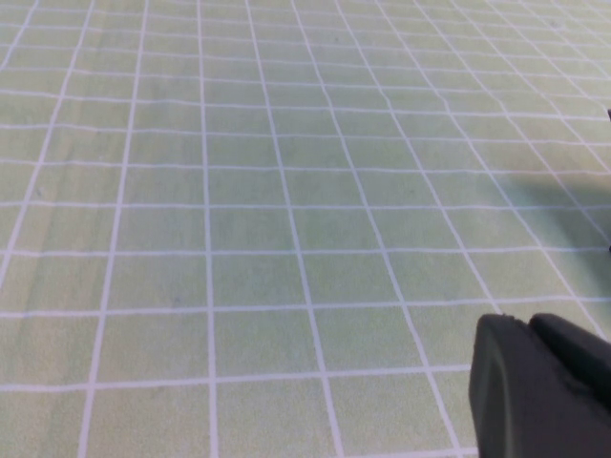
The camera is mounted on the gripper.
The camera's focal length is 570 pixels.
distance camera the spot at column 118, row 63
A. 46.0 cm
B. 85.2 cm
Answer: A
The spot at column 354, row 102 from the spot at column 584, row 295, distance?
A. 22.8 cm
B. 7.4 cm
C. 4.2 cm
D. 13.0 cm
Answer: A
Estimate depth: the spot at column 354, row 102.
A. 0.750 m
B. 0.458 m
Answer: B
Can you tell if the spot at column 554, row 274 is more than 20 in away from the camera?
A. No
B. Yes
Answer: A
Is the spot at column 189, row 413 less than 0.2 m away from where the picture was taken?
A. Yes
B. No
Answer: B
